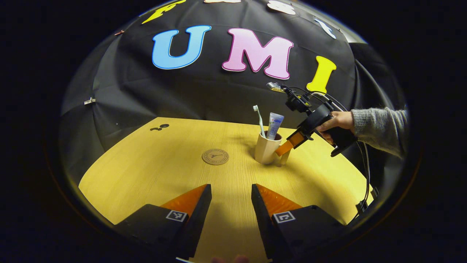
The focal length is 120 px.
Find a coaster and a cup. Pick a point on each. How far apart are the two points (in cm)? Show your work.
Coaster: pixel (215, 156), depth ≈ 38.6 cm
Cup: pixel (267, 147), depth ≈ 34.5 cm
Gap in the image plane ≈ 17.1 cm
Depth gap = 38.6 - 34.5 = 4.1 cm
Distance = √(gap in the image plane² + depth gap²) = √(17.1² + 4.1²) = 17.6 cm
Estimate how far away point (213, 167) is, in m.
0.34
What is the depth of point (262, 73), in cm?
50.0
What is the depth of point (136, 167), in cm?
26.8
